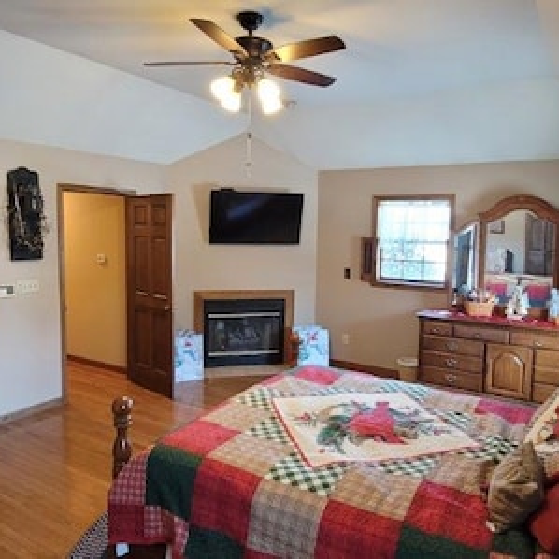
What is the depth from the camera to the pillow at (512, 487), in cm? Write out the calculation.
Edges: (518, 445), (517, 526)
Physical size across the view ≈ 24.0 cm
Apparent size = √((518 - 517)² + (526 - 445)²) = 81 px
Focal length ≈ 500 px
Depth = focal length × physical size / apparent size = 500 × 24.0 / 81 = 148.1 cm
